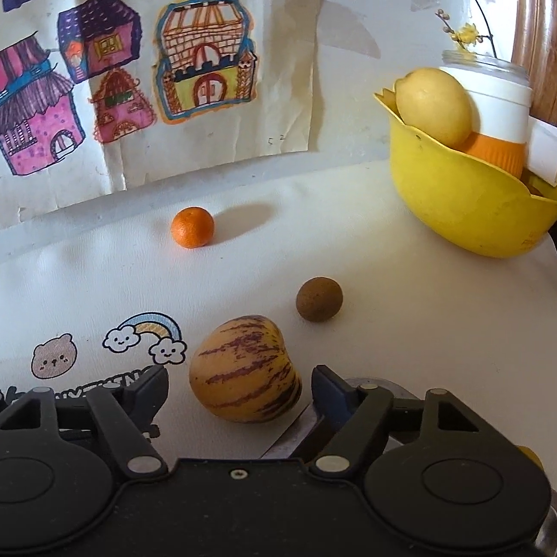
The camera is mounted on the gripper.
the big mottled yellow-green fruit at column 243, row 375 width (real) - 4.7 centimetres.
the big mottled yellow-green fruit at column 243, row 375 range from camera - 13.2 centimetres.
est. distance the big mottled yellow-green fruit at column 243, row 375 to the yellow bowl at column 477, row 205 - 19.4 centimetres.
